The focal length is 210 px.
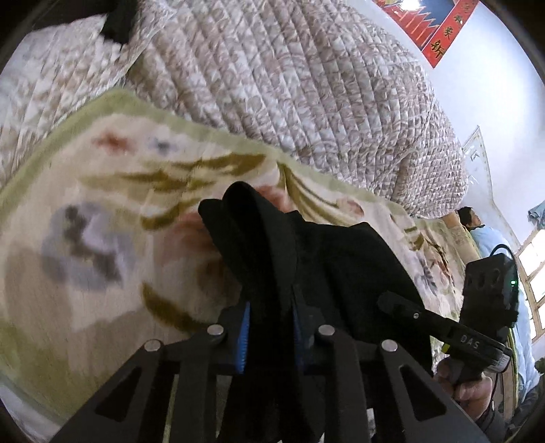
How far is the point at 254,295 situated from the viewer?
117 mm

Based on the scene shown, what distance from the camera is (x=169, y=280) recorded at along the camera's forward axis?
0.17 metres

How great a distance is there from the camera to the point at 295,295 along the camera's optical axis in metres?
0.12

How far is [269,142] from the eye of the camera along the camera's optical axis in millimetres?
457

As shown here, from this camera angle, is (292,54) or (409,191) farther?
(409,191)

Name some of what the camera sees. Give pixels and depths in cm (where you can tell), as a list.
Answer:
- black pants (341, 259)
- quilt (290, 85): 38.8 cm

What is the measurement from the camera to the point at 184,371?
5.6 cm

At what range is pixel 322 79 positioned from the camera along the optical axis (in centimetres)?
38.4

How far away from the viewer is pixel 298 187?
0.39 m

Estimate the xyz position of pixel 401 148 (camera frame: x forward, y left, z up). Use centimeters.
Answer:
(50.9, -40.3, 26.2)

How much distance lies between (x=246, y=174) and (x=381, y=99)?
0.41 metres

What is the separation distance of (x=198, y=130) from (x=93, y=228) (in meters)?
0.29

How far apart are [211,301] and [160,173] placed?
0.563 ft

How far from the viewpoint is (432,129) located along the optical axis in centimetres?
46.8

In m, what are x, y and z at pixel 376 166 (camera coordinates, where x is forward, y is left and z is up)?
(0.576, -0.338, 0.215)

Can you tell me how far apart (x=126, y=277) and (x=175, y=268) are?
4.8cm

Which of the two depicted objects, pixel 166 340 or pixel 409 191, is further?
pixel 409 191

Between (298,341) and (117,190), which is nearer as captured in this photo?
(298,341)
